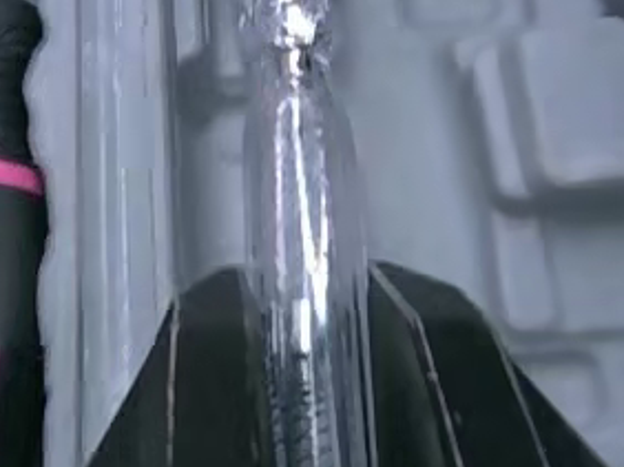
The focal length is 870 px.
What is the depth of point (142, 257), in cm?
13.9
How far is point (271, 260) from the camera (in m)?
0.099
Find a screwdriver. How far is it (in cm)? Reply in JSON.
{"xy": [308, 264], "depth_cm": 9.7}
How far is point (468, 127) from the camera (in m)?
0.149
